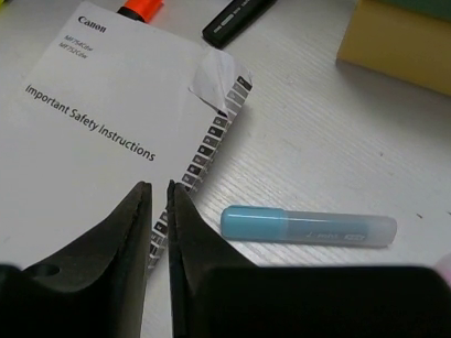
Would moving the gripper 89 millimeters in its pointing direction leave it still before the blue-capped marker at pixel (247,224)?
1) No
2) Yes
1

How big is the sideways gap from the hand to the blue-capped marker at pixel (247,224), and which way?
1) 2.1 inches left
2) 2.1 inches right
2

